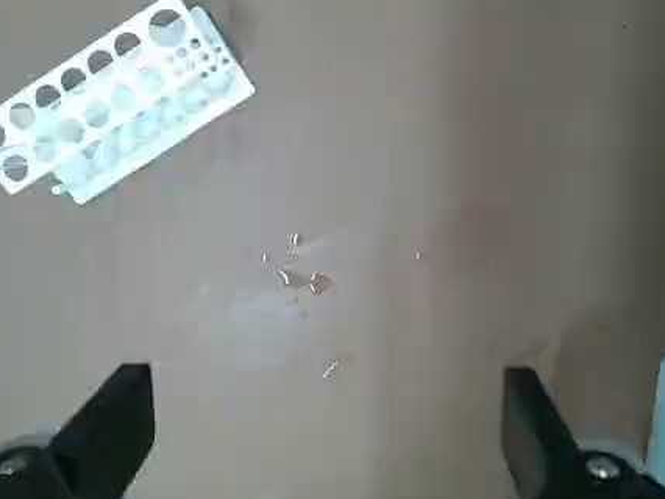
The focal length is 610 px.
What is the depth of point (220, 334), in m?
0.65
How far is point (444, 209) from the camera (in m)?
0.63
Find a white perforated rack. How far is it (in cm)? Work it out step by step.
Position in the image: (161, 74)
Opposite edges: (0, 180), (220, 37)
Size in the image = √((220 − 0)² + (180 − 37)²) = 262 px
Physical size ≈ 23.8 cm
Distance from the camera = focal length × physical size / size in the image = 610 × 23.8 / 262 = 55.4 cm
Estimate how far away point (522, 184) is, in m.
0.62
